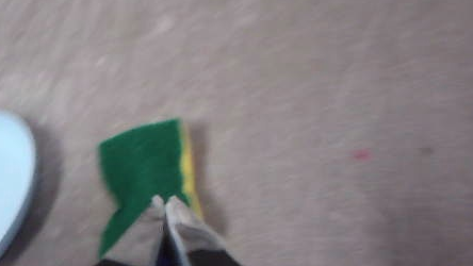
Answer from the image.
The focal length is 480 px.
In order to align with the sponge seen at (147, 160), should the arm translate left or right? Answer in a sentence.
Relative to the gripper, the sponge seen at (147, 160) is on the left.
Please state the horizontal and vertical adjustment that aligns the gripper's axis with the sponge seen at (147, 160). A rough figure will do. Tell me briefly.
Move 0.01 m left and 0.08 m down.
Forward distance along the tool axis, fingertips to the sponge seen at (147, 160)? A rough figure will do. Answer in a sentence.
The gripper's remaining advance to be level with the sponge seen at (147, 160) is 0.19 m.
